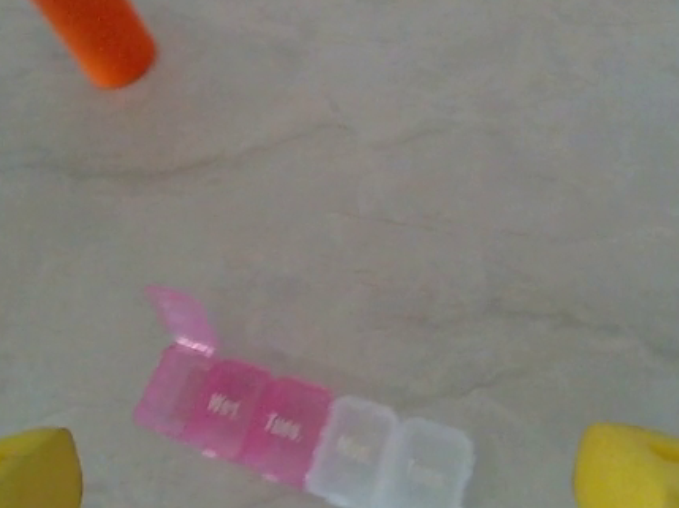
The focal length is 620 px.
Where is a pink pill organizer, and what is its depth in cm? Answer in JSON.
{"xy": [344, 448], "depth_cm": 24.3}
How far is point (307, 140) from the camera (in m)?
0.363
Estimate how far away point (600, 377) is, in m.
0.254
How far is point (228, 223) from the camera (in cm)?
34.6
